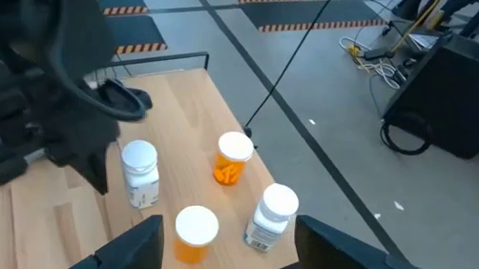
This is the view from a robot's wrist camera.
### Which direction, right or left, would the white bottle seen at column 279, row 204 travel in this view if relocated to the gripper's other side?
Left.

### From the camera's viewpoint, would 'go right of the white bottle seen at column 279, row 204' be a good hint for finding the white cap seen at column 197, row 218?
No.

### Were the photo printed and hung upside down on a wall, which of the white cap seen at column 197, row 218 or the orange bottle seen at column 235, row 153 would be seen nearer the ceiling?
The white cap.

